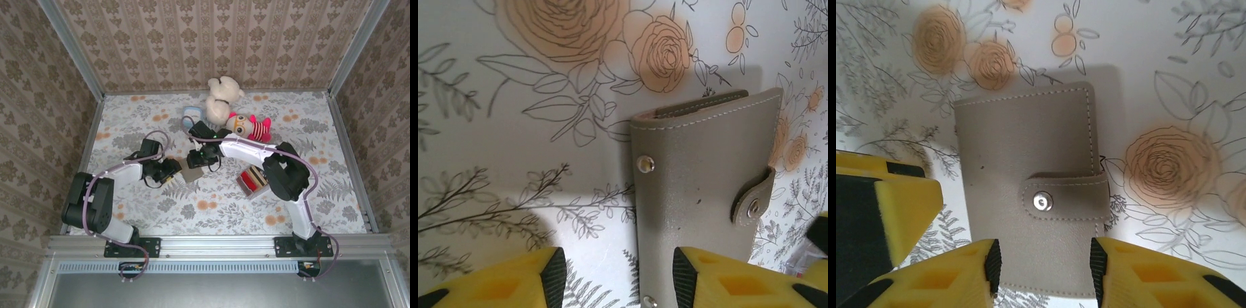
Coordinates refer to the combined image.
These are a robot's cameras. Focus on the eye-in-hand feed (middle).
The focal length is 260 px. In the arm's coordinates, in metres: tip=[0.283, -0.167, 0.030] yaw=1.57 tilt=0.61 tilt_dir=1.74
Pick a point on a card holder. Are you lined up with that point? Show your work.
Card holder: pixel (703, 195)
Spot straight below the gripper: (595, 235)
Error right in the picture ≈ 0.038 m
Error up in the picture ≈ 0.015 m
Picture right, in the arm's axes = (cos(yaw), sin(yaw)) = (cos(1.57), sin(1.57)) = (0.001, 1.000)
Picture up, in the arm's axes = (-sin(yaw), cos(yaw)) = (-1.000, 0.001)
Move = error right × picture right + error up × picture up = 0.038 × (0.001, 1.000) + 0.015 × (-1.000, 0.001) = (-0.015, 0.038) m
New position = tip + move = (0.283, -0.167) + (-0.015, 0.038) = (0.268, -0.129) m
Distance to move = √((-0.015)² + 0.038²) = 0.041 m
Lined up (within 0.02 m)? 0.041 ≥ 0.02, so no
